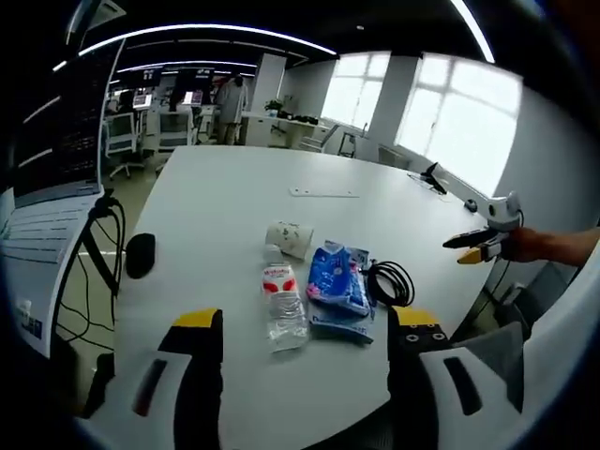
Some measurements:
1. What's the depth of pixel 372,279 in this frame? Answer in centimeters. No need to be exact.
35
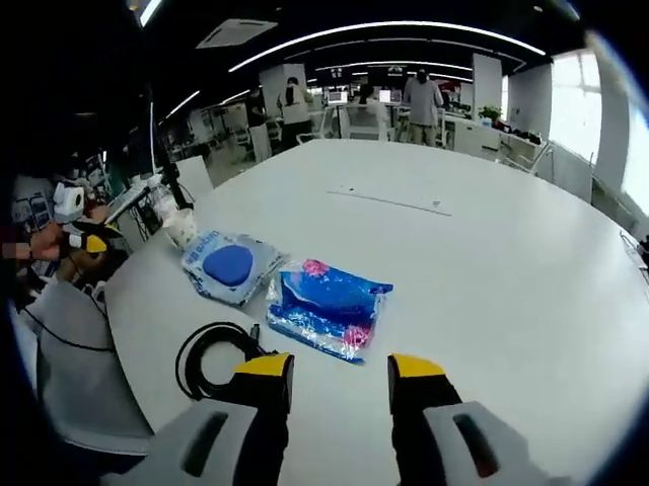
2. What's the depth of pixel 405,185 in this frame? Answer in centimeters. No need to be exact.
50
